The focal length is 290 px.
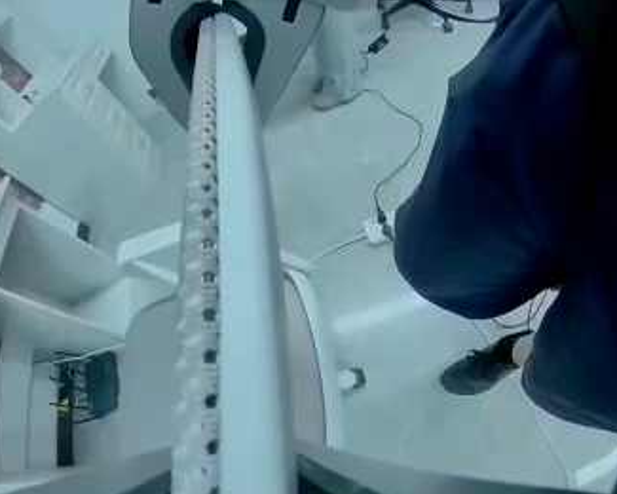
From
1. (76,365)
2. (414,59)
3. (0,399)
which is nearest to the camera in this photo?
(0,399)

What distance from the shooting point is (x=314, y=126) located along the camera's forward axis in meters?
1.327

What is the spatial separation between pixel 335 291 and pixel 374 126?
754 mm

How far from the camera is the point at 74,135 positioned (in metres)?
1.038

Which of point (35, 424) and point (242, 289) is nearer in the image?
point (242, 289)

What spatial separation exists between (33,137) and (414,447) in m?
1.896

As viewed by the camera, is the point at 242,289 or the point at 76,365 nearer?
the point at 242,289

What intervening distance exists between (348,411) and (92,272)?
109.7 centimetres

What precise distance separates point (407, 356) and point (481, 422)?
0.886ft

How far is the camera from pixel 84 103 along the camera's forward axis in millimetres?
1009

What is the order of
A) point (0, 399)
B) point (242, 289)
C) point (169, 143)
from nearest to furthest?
point (242, 289), point (0, 399), point (169, 143)

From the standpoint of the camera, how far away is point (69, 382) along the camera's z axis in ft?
2.958

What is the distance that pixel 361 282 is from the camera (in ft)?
3.016

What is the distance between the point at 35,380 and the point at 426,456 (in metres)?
1.450

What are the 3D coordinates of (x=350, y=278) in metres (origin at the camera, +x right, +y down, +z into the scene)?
(0.135, 0.098, 0.934)

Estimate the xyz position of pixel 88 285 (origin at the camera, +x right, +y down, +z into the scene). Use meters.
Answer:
(-0.960, 0.144, 1.013)

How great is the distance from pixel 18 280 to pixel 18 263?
0.144m

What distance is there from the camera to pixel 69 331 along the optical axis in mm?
742

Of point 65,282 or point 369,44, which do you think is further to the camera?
point 369,44

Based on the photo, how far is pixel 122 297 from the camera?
101.0cm

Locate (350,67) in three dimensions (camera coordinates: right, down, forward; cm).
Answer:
(21.8, -82.3, 127.9)

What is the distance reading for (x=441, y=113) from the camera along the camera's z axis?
3.930 feet

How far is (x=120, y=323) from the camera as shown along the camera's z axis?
3.107 ft
